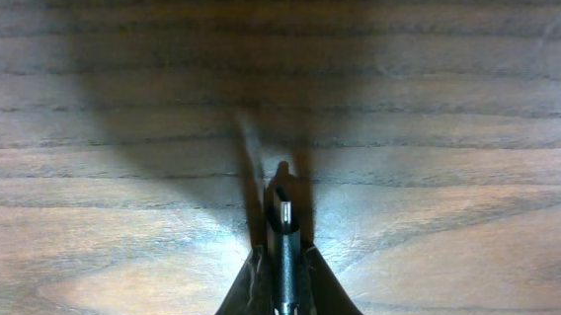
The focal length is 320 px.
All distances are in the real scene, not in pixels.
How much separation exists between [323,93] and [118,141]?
1.70 inches

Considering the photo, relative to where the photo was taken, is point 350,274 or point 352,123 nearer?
point 352,123

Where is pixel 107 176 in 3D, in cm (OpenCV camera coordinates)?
(-3.9, 0.4, 7.1)

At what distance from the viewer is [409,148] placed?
0.073m

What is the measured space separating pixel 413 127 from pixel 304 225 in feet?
0.126

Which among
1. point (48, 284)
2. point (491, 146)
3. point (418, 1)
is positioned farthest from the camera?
point (48, 284)

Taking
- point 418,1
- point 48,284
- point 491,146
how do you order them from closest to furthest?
point 418,1
point 491,146
point 48,284

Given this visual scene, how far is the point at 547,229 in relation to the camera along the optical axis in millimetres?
98

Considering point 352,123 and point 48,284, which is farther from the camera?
point 48,284

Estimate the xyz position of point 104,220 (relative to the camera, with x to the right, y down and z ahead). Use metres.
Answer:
(-0.045, 0.016, 0.081)

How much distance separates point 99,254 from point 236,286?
0.044 m

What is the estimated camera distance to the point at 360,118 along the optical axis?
67 millimetres

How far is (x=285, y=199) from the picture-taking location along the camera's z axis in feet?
0.257

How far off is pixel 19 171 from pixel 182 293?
2.46 inches

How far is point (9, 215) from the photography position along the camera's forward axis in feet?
0.254

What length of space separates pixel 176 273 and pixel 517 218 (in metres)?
0.103

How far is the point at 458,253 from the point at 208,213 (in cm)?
8.0

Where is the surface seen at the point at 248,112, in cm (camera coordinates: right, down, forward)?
(-0.6, -0.9, 6.4)

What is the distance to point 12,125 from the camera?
6.1 cm

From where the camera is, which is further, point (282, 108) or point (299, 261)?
point (299, 261)

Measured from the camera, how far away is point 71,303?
106 mm

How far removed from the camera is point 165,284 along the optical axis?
0.103 meters

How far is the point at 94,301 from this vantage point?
0.106m
